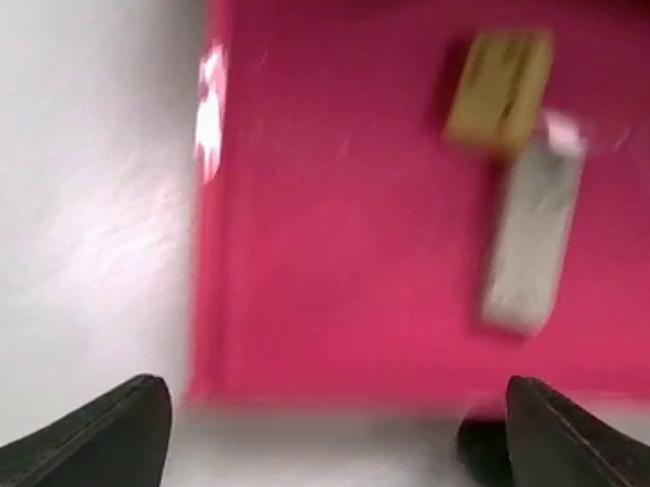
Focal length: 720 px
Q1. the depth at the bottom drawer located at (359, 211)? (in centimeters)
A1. 20.7

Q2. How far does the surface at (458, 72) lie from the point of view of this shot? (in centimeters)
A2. 21.5

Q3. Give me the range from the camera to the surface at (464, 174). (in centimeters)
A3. 21.3

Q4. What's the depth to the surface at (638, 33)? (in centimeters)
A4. 22.8

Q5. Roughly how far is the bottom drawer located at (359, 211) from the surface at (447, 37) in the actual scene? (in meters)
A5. 0.058

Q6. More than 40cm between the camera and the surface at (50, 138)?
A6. no

